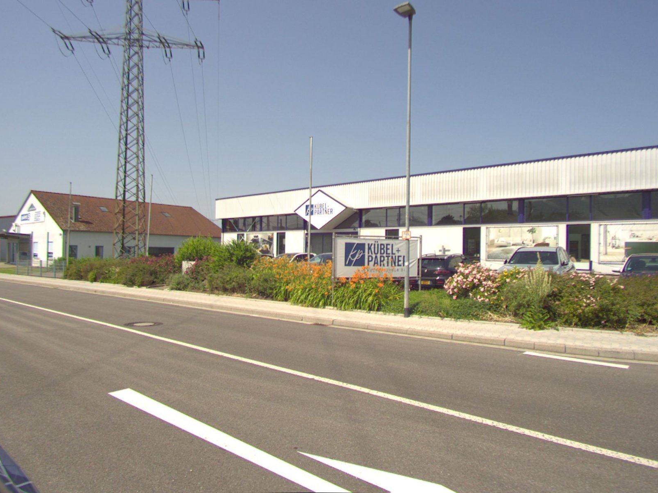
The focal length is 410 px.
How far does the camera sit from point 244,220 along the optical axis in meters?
46.5

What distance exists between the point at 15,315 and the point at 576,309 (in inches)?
521

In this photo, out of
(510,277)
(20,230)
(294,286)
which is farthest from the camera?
(20,230)

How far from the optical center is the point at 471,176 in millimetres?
26934

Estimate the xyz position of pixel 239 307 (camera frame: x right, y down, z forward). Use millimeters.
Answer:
(-2774, 1828, 12629)

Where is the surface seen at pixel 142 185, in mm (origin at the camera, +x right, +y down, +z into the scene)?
(-19046, -6040, 41209)

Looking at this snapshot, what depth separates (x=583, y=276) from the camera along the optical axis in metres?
9.55

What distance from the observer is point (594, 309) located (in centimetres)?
879

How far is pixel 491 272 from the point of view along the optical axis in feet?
36.2

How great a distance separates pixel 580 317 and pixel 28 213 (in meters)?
57.3

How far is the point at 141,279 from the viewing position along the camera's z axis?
62.8ft

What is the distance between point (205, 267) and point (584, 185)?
67.4 ft

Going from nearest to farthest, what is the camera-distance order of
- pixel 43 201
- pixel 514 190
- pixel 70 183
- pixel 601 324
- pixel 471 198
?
1. pixel 601 324
2. pixel 514 190
3. pixel 471 198
4. pixel 70 183
5. pixel 43 201

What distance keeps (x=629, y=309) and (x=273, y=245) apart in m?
32.7

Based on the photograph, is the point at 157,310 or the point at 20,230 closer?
the point at 157,310

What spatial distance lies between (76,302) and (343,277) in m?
9.04

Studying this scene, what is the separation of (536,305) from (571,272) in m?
1.97

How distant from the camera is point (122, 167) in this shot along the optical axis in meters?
39.2

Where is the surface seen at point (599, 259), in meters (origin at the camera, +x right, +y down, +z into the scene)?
(14.72, 0.70, 22.87)

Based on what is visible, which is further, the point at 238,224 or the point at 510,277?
the point at 238,224

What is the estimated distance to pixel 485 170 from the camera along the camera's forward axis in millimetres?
26380

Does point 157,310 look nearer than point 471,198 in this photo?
Yes

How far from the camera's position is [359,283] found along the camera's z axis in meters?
12.1
